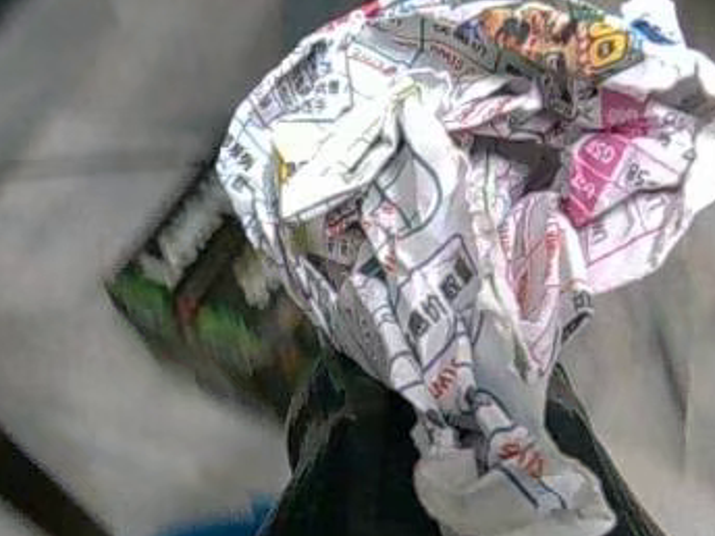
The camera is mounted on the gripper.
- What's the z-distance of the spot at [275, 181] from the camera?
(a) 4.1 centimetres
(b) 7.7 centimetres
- (b) 7.7 centimetres
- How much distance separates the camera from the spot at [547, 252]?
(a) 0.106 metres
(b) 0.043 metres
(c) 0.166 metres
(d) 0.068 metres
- (d) 0.068 metres
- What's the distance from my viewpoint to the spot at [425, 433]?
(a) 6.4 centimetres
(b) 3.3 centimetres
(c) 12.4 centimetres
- (a) 6.4 centimetres
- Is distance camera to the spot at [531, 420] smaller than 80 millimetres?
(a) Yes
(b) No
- (a) Yes
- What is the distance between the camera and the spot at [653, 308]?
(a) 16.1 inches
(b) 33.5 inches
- (b) 33.5 inches
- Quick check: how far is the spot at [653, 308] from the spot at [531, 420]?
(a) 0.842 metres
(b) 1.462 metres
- (a) 0.842 metres
